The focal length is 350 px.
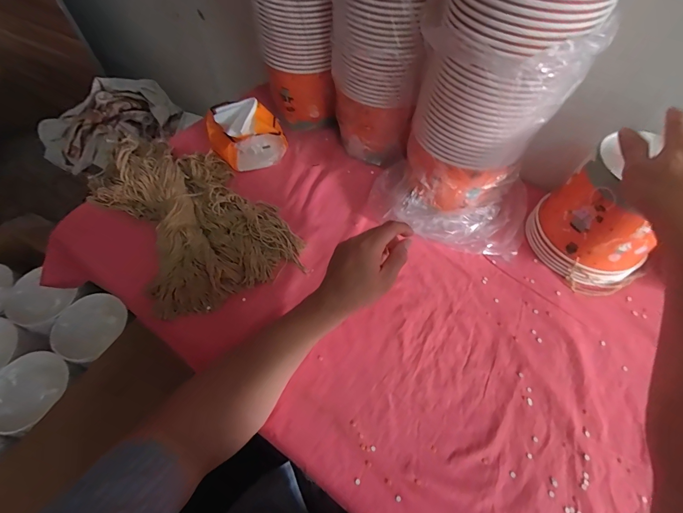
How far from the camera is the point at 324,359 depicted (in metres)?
0.47

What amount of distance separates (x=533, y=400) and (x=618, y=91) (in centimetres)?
41.0

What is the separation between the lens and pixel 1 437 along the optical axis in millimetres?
694

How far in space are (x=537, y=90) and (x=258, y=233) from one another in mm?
404

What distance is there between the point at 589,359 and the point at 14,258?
1.35 m

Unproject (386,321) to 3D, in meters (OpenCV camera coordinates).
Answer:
(0.065, 0.094, 0.502)

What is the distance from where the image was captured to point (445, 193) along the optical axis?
527mm

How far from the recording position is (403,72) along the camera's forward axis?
497 millimetres

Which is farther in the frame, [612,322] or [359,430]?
[612,322]

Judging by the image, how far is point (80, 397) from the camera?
729mm

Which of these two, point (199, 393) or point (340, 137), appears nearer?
point (199, 393)

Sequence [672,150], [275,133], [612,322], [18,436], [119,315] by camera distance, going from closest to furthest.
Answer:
[672,150] → [612,322] → [275,133] → [18,436] → [119,315]

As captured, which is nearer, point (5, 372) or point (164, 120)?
point (5, 372)

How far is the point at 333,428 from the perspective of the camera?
431 millimetres

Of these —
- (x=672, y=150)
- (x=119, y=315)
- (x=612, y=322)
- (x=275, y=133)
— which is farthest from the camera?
(x=119, y=315)

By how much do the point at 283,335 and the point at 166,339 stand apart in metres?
0.21

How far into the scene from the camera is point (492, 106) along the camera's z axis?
38.7 centimetres

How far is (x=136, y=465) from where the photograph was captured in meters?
0.32

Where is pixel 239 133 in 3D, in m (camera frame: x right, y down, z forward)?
(-0.182, -0.220, 0.618)

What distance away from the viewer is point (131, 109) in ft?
3.32

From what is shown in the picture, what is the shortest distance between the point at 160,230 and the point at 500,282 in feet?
1.73

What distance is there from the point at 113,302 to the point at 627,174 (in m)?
1.05

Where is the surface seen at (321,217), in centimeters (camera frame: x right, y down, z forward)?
(-3.5, -6.7, 60.1)
